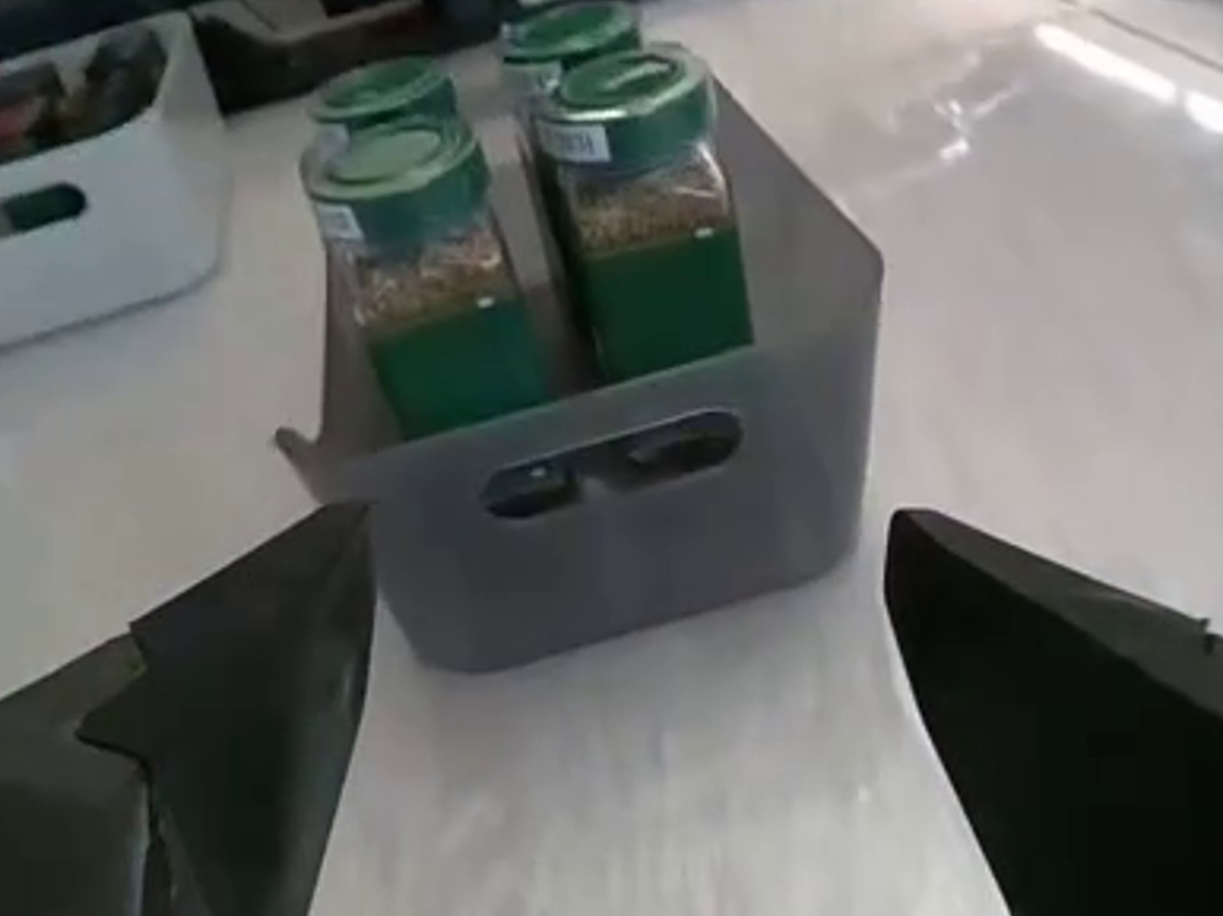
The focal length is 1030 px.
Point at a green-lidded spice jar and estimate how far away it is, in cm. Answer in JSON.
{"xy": [625, 115], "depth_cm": 24.9}
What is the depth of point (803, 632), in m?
0.244
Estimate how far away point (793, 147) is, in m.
0.457
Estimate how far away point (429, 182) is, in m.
0.246
